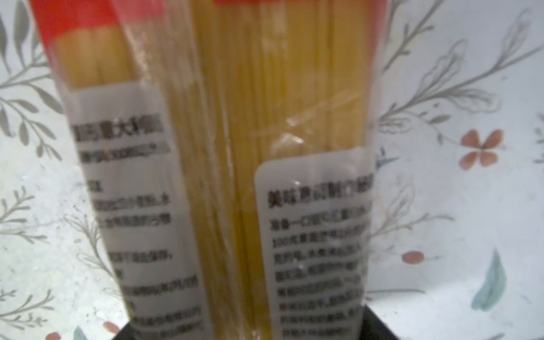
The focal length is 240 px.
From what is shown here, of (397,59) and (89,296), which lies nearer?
(397,59)

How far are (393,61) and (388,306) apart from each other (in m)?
0.09

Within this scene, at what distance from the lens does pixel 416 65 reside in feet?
0.25

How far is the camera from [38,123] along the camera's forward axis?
78 mm

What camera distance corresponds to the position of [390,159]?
85 mm

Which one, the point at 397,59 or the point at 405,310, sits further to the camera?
the point at 405,310

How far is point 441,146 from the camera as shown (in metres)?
0.08

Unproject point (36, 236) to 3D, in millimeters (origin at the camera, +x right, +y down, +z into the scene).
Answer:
(-96, 25, 90)

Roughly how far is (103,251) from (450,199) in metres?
0.13

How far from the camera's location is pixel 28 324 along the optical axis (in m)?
0.10

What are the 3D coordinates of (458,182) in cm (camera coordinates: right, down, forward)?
(6.4, 0.4, 8.7)

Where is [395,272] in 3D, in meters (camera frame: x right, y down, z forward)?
(0.048, 0.038, 0.096)

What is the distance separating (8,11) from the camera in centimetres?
6.9

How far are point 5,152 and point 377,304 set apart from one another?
15.5 cm

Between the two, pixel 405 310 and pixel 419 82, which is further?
pixel 405 310

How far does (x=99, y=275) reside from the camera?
95 mm

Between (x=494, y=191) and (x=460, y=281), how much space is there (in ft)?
0.12

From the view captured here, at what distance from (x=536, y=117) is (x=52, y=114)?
16.1 centimetres

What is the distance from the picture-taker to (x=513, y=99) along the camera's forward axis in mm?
80

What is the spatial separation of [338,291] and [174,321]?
0.04 metres

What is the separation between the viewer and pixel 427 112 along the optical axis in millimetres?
81
